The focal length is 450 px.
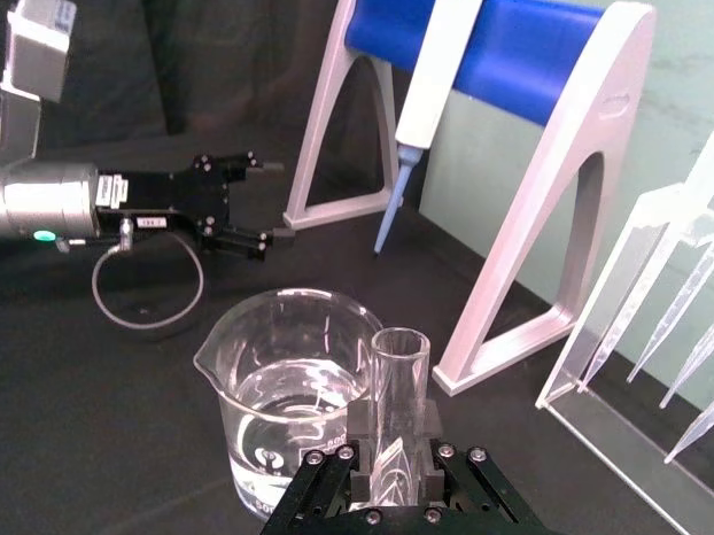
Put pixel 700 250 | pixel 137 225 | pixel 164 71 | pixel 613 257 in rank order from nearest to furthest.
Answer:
pixel 613 257 < pixel 137 225 < pixel 700 250 < pixel 164 71

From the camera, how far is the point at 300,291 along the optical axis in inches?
10.56

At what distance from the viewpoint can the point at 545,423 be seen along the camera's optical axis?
348 mm

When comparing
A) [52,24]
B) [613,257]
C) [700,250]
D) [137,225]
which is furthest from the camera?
[700,250]

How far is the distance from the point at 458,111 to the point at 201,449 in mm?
785

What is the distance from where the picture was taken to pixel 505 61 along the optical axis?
303 millimetres

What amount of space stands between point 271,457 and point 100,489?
0.467ft

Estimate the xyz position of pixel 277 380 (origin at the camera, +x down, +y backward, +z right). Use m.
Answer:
(0.072, -0.287, -0.051)

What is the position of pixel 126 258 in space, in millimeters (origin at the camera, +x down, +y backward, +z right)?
(-9, -468, -239)

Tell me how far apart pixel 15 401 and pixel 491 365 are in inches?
14.44

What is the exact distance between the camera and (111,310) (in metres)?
0.41

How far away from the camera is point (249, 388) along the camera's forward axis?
0.27 metres

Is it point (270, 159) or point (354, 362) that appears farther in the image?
point (270, 159)

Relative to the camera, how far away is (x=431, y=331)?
0.42 metres

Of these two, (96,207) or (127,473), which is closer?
(127,473)

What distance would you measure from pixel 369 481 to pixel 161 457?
0.22 meters

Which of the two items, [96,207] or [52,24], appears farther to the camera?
[96,207]

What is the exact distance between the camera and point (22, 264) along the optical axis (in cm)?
44.7

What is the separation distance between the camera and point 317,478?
0.13 meters

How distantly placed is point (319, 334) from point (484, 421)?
15.9 cm

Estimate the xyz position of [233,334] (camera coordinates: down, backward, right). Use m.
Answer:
(0.037, -0.250, -0.068)

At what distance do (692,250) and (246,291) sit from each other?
0.60 metres

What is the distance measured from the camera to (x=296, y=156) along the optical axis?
0.72m
